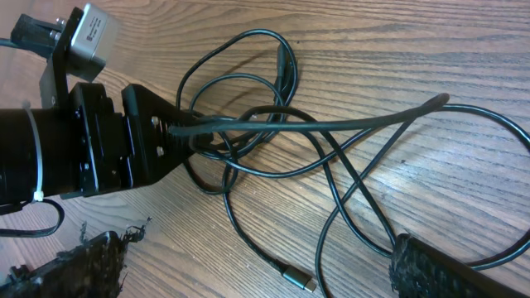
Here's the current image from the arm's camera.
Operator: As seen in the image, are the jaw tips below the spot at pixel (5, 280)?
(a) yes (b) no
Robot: b
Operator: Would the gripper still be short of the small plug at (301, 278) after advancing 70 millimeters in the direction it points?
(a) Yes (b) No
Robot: a
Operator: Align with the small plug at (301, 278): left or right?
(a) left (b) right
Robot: b
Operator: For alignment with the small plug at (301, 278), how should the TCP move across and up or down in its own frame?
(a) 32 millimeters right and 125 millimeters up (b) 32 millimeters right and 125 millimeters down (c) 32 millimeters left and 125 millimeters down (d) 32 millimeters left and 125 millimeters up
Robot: b
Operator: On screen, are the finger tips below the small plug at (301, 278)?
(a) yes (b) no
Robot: b
